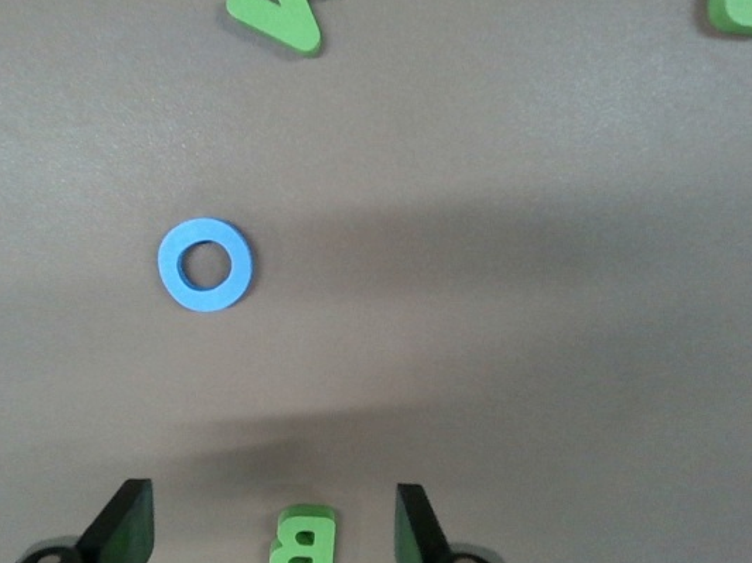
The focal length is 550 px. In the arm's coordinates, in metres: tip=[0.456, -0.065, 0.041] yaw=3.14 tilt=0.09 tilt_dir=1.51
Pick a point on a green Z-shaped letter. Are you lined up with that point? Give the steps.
Green Z-shaped letter: pixel (285, 21)
Spot straight below the gripper: (281, 451)
Offset right in the image: about 0.006 m
Offset up in the image: about 0.151 m
Image right, in the arm's axes = (cos(yaw), sin(yaw)) = (cos(3.14), sin(3.14)) = (-1.000, 0.002)
Image up, in the arm's axes = (-sin(yaw), cos(yaw)) = (-0.002, -1.000)
Move = offset right * image right + offset up * image up = 0.006 * (-1.000, 0.002) + 0.151 * (-0.002, -1.000) = (-0.006, -0.151) m
New position = tip + move = (0.456, -0.065) + (-0.006, -0.151) = (0.450, -0.216) m
Length of the move = sqrt((-0.006)^2 + (-0.151)^2) = 0.151 m
Lined up (within 0.02 m)? 0.151 >= 0.02, so no
